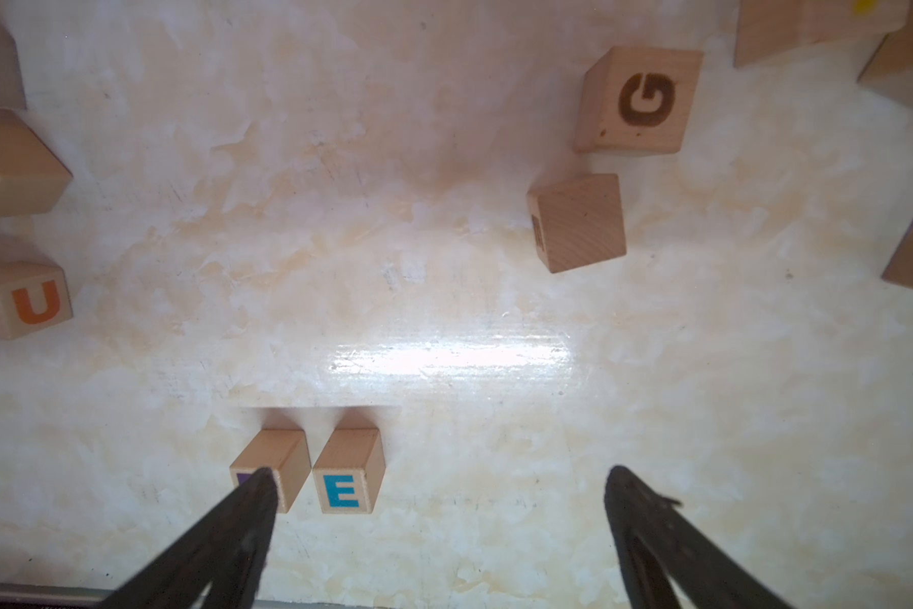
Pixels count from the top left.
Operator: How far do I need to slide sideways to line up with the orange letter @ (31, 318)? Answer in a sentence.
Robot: Seen from the wrist camera, the orange letter @ (31, 318) is offset from the fingertips by 21.9 centimetres left.
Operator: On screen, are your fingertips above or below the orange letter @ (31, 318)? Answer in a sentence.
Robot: In the camera image, the fingertips are below the orange letter @ (31, 318).
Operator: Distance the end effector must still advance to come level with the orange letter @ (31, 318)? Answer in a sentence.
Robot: The along-axis distance from the fingertips to the orange letter @ (31, 318) works out to 9.4 centimetres.
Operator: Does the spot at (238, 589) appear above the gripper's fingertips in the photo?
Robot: No.
